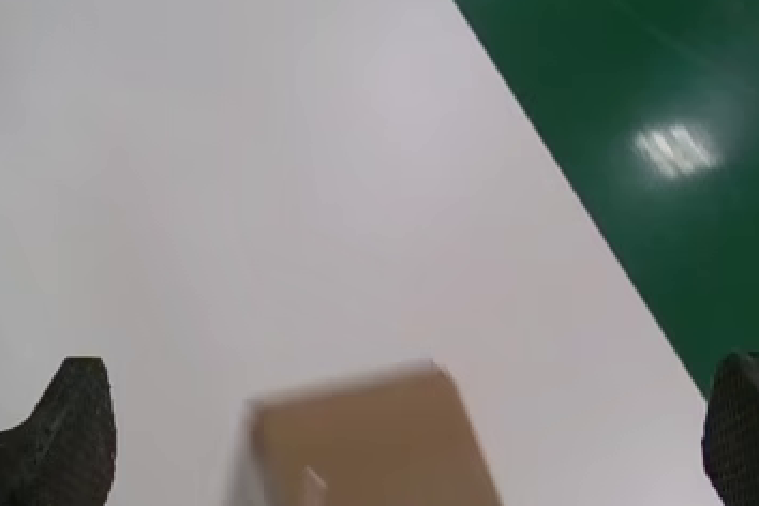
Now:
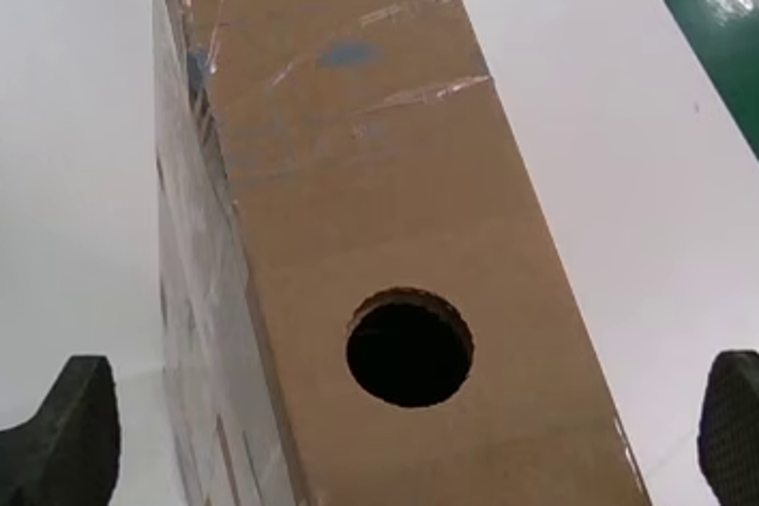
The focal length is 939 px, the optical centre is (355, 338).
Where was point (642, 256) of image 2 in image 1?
[608, 488]
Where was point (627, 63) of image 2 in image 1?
[584, 307]
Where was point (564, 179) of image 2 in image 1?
[536, 418]
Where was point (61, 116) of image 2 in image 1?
hidden
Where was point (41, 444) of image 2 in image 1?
on the gripper
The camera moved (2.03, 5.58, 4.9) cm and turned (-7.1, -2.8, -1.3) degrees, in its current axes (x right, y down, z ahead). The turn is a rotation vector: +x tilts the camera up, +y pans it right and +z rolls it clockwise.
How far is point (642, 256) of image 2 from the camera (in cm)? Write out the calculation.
Same point in image 1: (608, 488)
Lens distortion: small
Corrected for the turn = (608, 488) rotated by (7.1, 2.8, 1.3) degrees = (652, 378)
Disparity in y = 378 - 256 = 122 px
Pixels from centre = 378 - 338 = 40 px
Depth = (focal length * move down - pixels from centre * move ahead) / disparity = (939 * 5.58 - 40 * 4.9) / 122 = (5239.62 - 196) / 122 = 5043.62 / 122 = 41.3 cm
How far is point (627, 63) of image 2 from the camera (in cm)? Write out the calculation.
Same point in image 1: (584, 307)
Lens distortion: small
Corrected for the turn = (584, 307) rotated by (7.1, 2.8, 1.3) degrees = (638, 194)
Disparity in y = 194 - 63 = 131 px
Pixels from centre = 194 - 338 = -144 px
Depth = (focal length * move down - pixels from centre * move ahead) / disparity = (939 * 5.58 - (-144) * 4.9) / 131 = (5239.62 - (-705.6)) / 131 = 5945.22 / 131 = 45.4 cm
